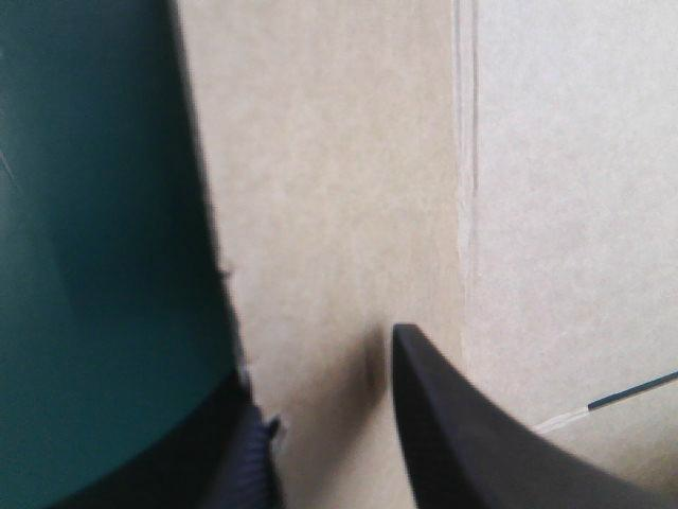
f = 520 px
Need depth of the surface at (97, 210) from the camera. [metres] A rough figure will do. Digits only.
0.14
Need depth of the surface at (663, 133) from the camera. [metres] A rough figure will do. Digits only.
0.19
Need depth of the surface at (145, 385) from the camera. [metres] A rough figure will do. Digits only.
0.16
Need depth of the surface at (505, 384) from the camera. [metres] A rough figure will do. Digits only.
0.21
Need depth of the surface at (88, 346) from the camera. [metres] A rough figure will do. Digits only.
0.15
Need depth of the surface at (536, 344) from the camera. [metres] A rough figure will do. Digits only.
0.20
